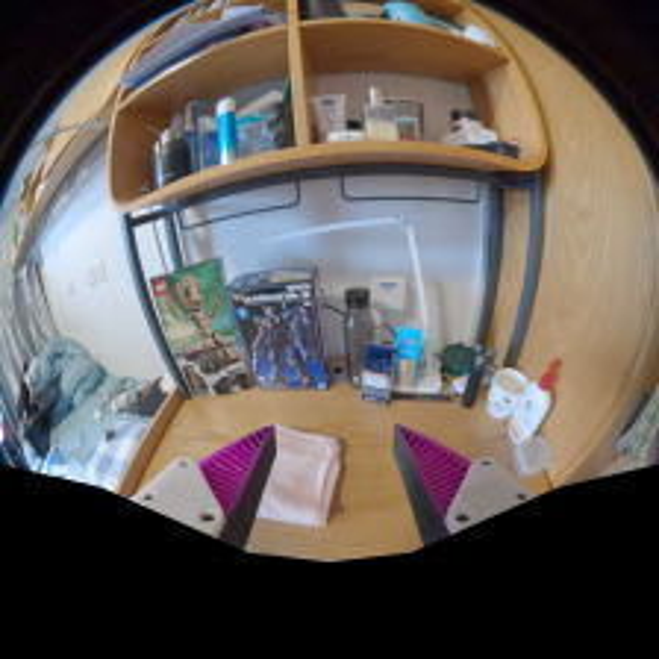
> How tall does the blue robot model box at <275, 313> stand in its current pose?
Roughly 0.310 m.
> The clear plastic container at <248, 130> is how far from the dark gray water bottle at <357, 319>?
Roughly 0.452 m.
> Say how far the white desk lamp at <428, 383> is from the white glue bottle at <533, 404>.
Roughly 0.290 m.
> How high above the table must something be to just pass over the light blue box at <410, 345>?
Roughly 0.184 m.
